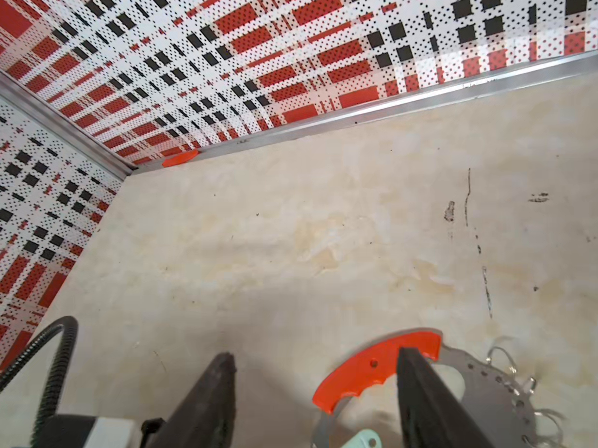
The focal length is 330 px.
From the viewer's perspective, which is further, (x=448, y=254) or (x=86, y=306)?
(x=86, y=306)

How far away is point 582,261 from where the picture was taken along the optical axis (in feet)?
0.810

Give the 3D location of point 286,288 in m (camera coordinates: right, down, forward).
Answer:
(-0.013, 0.068, 0.390)

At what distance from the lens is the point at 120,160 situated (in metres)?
0.836

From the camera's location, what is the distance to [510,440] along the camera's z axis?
22.8 cm

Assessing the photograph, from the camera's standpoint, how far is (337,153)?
448 millimetres

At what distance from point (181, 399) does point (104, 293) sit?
0.292 m

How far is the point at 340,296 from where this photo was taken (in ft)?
1.136

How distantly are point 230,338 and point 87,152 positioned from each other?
630 mm

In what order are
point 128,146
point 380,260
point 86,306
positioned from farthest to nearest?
point 128,146
point 86,306
point 380,260

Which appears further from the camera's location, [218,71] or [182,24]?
[218,71]

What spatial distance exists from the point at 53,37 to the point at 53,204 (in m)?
0.342

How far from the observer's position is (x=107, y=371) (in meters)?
0.491

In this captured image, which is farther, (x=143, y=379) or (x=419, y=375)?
(x=143, y=379)

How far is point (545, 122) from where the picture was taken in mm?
310

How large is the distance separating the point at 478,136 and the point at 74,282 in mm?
737

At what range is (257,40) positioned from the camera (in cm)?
46.4

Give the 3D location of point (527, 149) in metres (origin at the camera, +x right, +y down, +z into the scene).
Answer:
(0.228, -0.070, 0.308)

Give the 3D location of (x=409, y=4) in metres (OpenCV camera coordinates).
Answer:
(0.135, -0.251, 0.368)

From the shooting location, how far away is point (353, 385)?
0.983 feet

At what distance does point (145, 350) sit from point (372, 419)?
0.327 m

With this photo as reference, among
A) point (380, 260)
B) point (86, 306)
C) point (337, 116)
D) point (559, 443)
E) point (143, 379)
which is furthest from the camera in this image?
point (86, 306)

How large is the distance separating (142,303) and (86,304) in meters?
0.161
